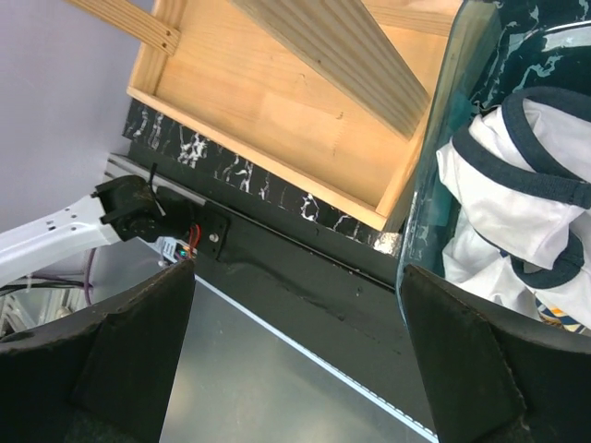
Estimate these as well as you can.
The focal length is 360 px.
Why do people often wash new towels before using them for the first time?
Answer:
To remove residue and improve absorbency
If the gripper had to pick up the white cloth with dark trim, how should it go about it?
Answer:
Pinch a raised fold and lift
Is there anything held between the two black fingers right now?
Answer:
No, nothing
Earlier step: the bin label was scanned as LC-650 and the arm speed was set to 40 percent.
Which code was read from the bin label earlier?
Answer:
The bin label was scanned as LC-650.
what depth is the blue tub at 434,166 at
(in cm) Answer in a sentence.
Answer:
It's roughly 32.7 centimeters from the lens.
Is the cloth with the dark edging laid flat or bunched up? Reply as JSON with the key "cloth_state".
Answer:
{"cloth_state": "bunched up"}
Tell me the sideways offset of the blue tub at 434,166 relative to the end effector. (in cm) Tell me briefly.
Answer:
Roughly 12.5 centimeters right for the blue tub at 434,166.
